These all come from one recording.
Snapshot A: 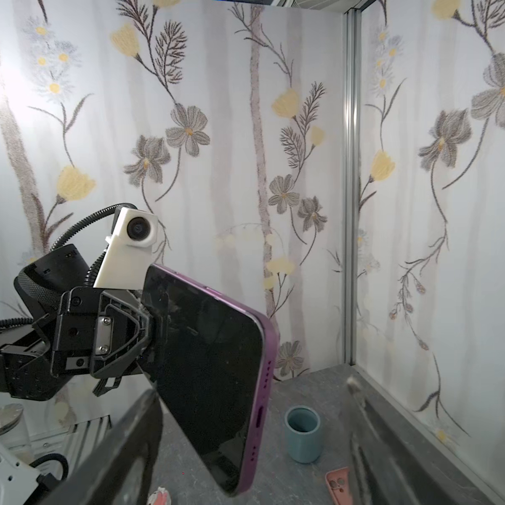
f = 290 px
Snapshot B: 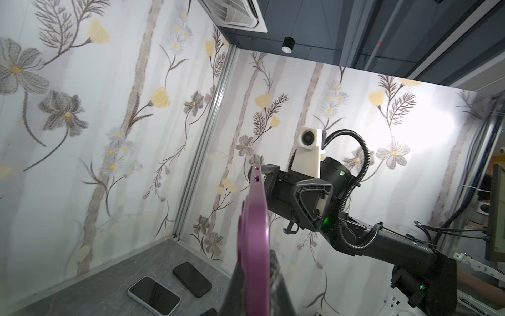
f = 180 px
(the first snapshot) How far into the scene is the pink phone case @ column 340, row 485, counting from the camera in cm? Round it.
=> 55 centimetres
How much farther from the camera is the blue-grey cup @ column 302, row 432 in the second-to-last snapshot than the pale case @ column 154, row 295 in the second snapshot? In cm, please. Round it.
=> 10 centimetres
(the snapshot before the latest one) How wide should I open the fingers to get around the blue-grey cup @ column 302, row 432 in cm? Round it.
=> 8 centimetres
